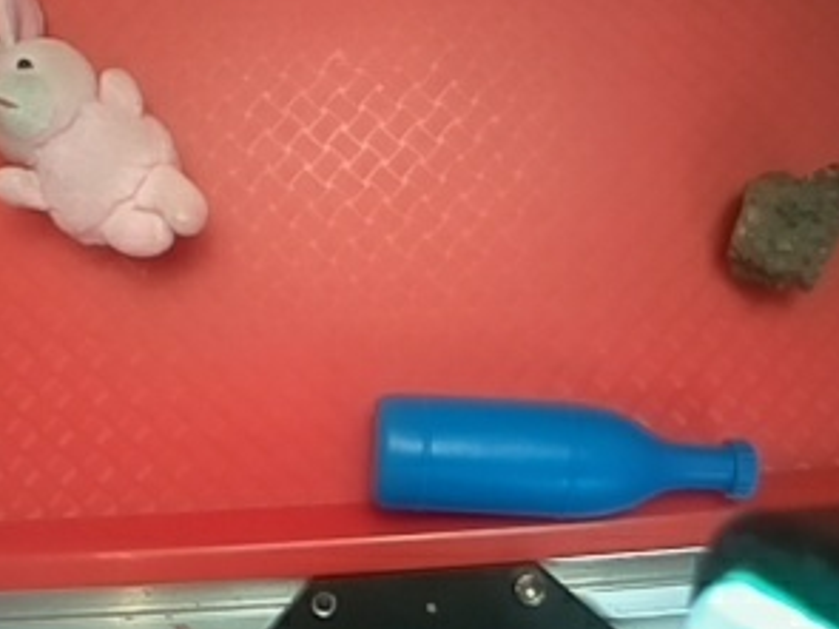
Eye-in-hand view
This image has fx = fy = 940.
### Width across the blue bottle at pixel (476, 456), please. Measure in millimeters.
31 mm

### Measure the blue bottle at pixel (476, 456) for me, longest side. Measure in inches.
4.4 in

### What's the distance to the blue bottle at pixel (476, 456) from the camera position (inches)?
10.3 in

